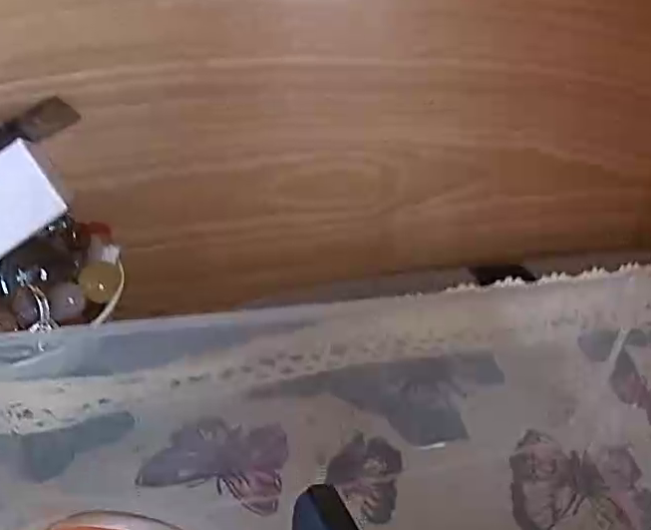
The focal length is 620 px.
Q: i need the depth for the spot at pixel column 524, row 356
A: It's roughly 29.7 cm from the lens.
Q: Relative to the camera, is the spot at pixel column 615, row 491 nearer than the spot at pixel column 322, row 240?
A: Yes
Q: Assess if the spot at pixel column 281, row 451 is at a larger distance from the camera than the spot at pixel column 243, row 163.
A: No
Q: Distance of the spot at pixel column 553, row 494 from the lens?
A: 22.4 cm, roughly.
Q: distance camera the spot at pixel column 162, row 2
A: Around 25.7 cm.
